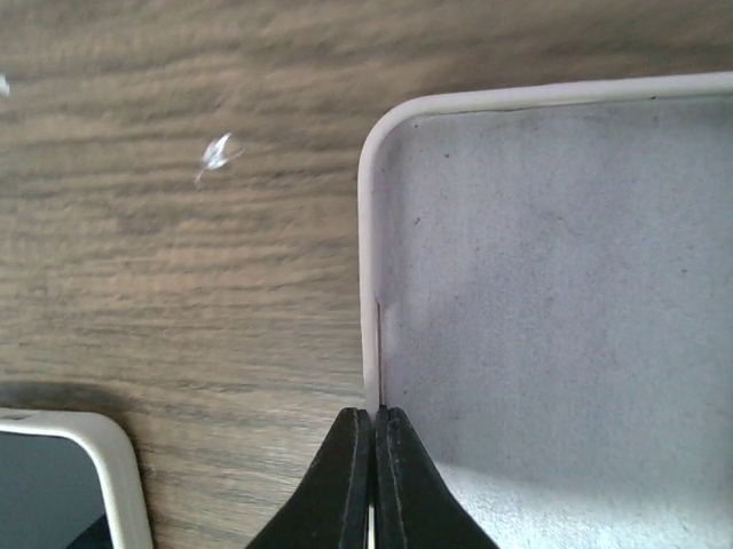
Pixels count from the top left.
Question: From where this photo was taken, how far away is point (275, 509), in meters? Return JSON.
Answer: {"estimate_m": 0.124}

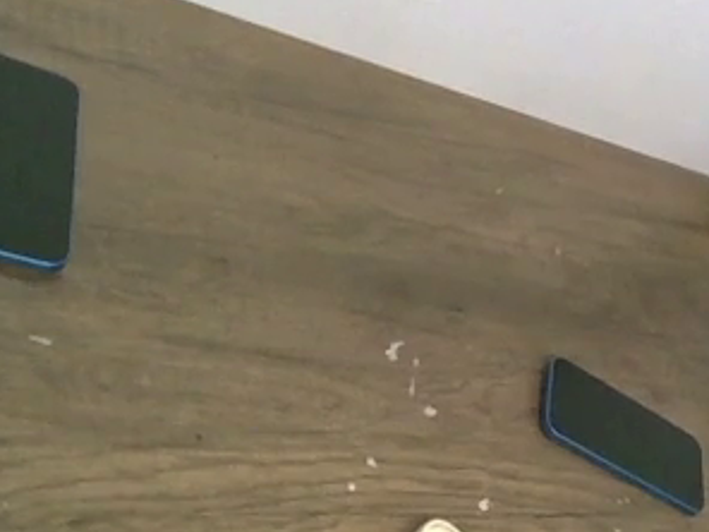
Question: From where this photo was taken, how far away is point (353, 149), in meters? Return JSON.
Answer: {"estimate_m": 0.704}

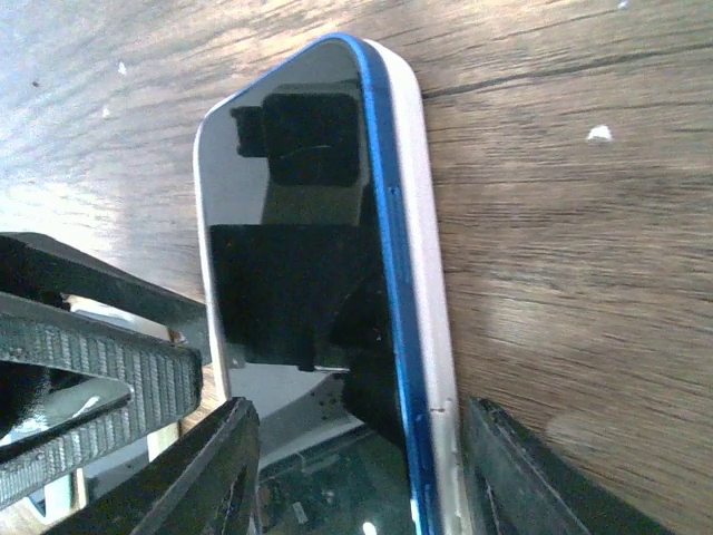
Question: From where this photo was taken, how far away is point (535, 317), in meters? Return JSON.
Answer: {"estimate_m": 0.088}

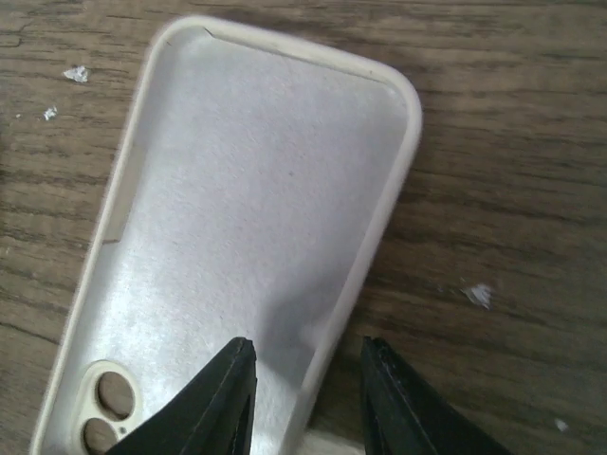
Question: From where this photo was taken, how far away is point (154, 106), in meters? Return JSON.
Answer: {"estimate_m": 0.114}

